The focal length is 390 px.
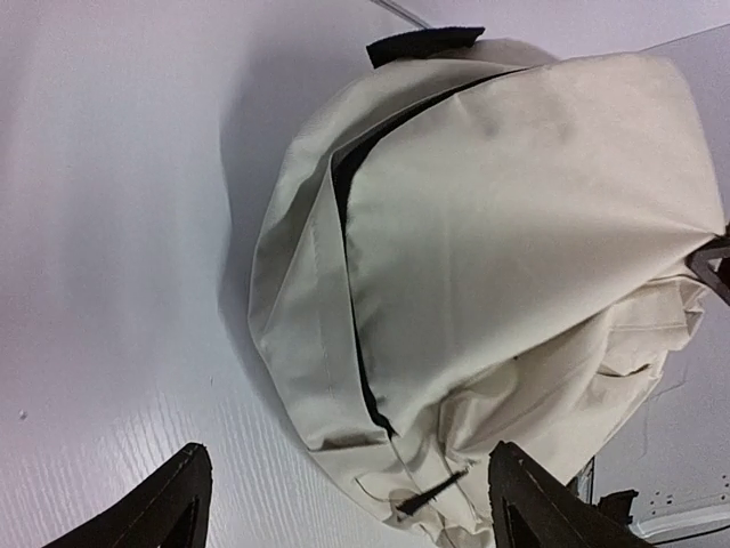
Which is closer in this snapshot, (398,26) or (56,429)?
(56,429)

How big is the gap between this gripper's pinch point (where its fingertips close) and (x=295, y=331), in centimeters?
10.7

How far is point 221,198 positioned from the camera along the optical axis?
237 mm

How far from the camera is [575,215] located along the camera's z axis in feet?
0.579

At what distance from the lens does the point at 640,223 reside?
176 millimetres

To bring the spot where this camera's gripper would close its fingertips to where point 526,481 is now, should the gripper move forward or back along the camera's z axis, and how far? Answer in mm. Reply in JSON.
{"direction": "back", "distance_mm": 22}

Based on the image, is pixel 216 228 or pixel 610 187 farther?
pixel 216 228

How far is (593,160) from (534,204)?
0.138ft

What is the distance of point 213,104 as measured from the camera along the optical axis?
9.48 inches

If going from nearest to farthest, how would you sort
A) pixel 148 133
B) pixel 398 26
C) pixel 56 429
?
pixel 56 429, pixel 148 133, pixel 398 26

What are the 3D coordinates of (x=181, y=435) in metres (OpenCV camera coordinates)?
(-0.099, 0.096, 0.193)

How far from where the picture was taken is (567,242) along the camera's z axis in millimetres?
179

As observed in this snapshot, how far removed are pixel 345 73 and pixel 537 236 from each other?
9.93 inches

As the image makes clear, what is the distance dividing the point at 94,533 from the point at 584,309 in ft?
0.699

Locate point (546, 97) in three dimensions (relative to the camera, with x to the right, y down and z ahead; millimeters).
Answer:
(93, -82, 161)

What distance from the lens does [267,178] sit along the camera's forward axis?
0.864 feet

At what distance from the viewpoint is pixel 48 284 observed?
15.8cm

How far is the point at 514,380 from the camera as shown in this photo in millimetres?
204

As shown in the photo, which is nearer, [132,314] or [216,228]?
[132,314]

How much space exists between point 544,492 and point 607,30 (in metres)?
0.731

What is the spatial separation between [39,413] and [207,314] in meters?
0.115

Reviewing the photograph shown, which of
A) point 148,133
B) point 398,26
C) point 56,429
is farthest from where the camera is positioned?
point 398,26

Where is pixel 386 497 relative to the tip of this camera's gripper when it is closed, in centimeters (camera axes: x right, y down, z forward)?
(2.0, 9.9, 13.1)

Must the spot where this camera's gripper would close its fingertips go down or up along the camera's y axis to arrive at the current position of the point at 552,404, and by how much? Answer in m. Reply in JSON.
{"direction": "down", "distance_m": 0.028}

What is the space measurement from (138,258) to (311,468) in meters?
0.179

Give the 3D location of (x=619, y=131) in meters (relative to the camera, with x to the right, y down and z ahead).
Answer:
(0.142, -0.072, 0.166)

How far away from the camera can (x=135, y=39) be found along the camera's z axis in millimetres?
203
